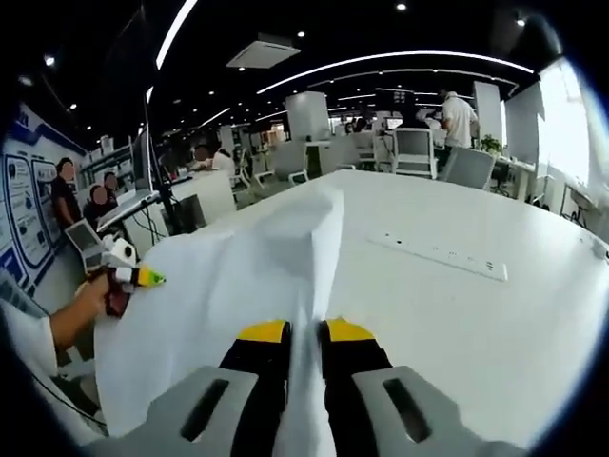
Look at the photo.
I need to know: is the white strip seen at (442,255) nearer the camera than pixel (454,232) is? Yes.
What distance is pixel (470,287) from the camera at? 22.3 cm.
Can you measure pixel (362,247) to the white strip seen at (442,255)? 16.1 cm.
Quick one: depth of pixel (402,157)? 186.3 cm.
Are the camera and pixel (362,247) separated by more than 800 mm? No.
